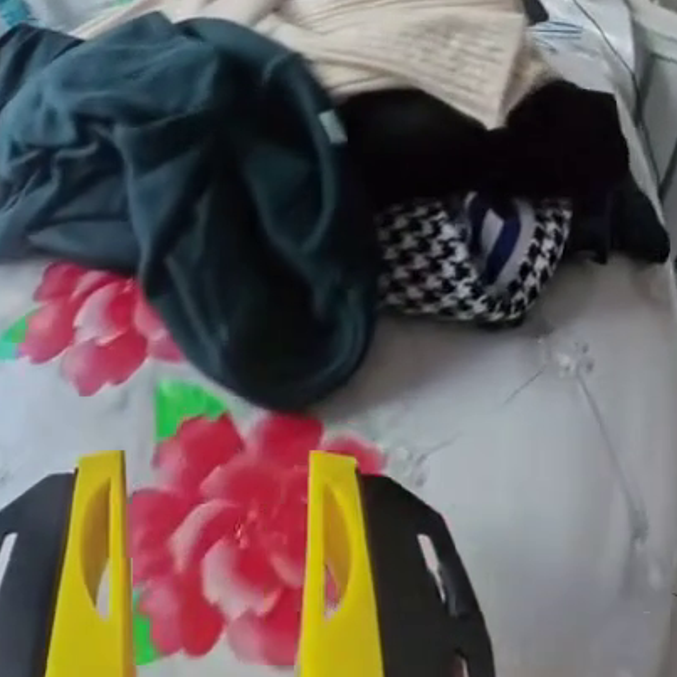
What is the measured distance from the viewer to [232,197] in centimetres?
29.4

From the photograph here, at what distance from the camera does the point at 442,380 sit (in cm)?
29.1

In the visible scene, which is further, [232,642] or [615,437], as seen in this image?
[615,437]

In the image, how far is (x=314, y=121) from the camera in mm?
286

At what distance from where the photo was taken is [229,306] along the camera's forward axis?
28.2 cm

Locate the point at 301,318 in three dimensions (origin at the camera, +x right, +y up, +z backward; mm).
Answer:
(-22, 13, -296)

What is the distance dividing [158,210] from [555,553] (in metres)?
0.297

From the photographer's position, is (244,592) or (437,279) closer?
(244,592)

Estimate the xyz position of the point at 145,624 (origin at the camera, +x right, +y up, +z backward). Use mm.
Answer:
(-90, -139, -188)

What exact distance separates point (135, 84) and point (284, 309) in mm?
190

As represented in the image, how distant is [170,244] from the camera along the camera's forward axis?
287 mm

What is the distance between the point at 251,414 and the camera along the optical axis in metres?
0.271

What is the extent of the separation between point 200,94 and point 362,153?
10.6 centimetres

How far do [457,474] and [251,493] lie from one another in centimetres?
11.2

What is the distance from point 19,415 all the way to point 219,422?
0.494ft

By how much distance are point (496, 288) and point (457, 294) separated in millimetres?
30

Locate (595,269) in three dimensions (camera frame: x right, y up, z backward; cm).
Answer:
(20.6, 6.3, -36.8)

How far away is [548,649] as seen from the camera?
0.191 metres

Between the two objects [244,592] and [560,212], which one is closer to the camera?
[244,592]

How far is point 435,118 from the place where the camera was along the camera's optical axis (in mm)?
288

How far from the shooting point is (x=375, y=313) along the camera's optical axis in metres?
0.297
